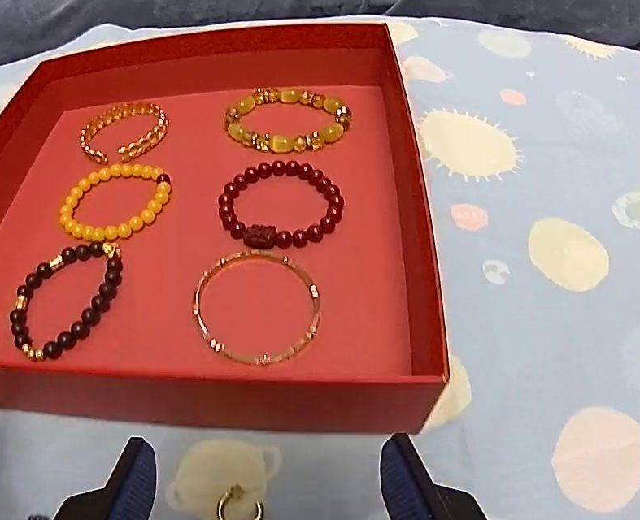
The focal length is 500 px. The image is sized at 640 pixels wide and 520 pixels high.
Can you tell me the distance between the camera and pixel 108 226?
262 millimetres

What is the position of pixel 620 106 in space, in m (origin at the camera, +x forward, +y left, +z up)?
(0.332, -0.236, 0.126)

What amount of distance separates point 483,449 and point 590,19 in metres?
0.879

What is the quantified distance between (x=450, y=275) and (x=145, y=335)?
14.5cm

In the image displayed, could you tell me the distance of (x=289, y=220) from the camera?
258mm

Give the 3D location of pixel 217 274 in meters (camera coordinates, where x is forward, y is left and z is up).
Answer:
(0.238, 0.049, -0.006)

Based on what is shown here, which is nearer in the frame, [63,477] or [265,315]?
[63,477]

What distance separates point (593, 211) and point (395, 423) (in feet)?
0.589

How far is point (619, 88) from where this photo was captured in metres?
0.350

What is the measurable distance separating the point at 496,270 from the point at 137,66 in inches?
10.48

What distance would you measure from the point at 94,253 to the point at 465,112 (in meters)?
0.245

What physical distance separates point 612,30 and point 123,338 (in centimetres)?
95.4

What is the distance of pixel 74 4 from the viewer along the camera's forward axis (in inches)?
29.22

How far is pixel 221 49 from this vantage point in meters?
0.314

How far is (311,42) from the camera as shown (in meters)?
0.309

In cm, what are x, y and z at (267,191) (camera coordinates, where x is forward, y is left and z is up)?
(27.2, 2.8, 3.8)

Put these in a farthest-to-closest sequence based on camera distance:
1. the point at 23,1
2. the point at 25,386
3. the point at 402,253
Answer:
1. the point at 23,1
2. the point at 402,253
3. the point at 25,386

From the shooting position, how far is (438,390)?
150mm

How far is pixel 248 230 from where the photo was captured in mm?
244

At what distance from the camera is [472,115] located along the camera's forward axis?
0.314 meters

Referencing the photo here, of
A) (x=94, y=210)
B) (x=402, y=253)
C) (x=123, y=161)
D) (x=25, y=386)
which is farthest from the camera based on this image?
(x=123, y=161)

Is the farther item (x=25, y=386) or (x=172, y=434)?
(x=172, y=434)

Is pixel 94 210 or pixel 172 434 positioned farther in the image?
pixel 94 210
